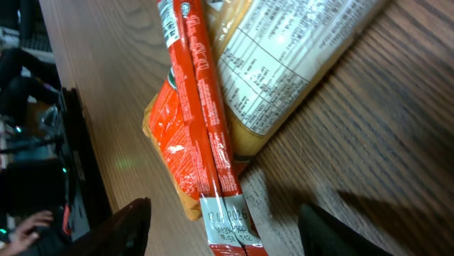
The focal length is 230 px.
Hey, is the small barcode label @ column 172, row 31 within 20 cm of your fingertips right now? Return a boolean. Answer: true
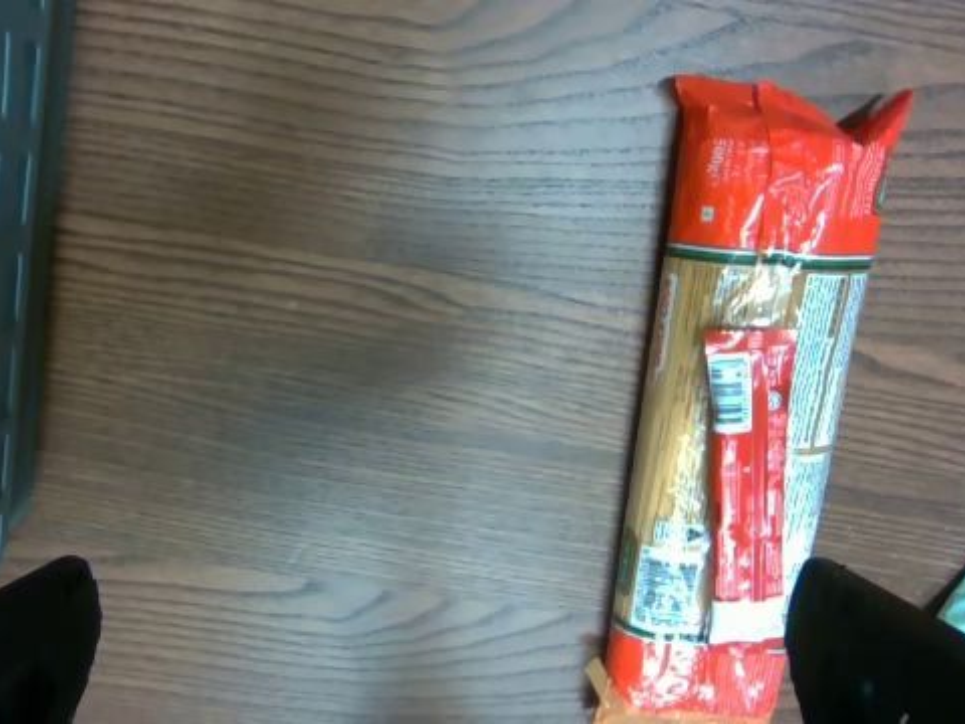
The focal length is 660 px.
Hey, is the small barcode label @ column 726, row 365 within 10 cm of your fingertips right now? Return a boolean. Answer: false
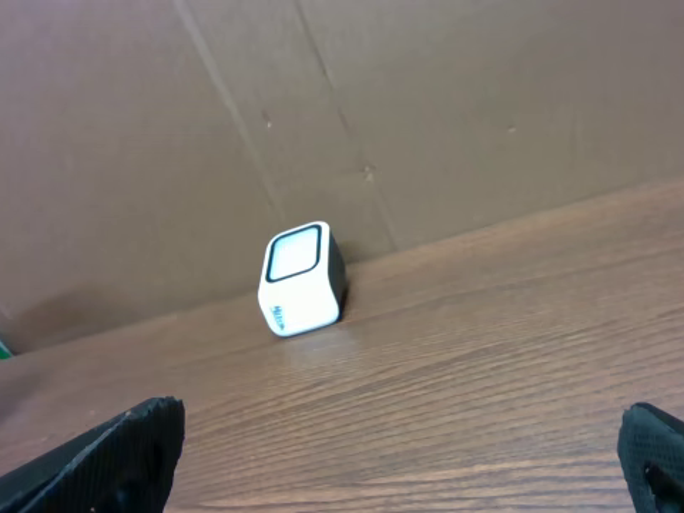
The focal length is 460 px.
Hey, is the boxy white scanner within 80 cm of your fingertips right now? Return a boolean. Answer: true
